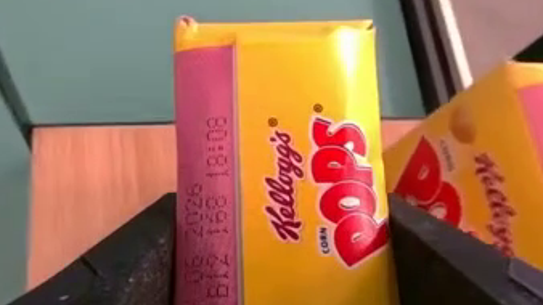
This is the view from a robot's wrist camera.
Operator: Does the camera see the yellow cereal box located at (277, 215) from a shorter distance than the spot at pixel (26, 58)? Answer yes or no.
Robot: yes
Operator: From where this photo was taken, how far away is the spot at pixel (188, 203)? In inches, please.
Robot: Looks like 3.5 in.
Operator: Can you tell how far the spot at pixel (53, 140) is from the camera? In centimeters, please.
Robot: 22.0 cm.
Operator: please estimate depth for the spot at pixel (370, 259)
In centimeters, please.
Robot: Close to 8.9 cm.
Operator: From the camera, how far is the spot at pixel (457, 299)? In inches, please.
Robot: I'd estimate 3.0 in.
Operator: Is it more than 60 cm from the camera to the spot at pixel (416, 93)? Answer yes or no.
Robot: no
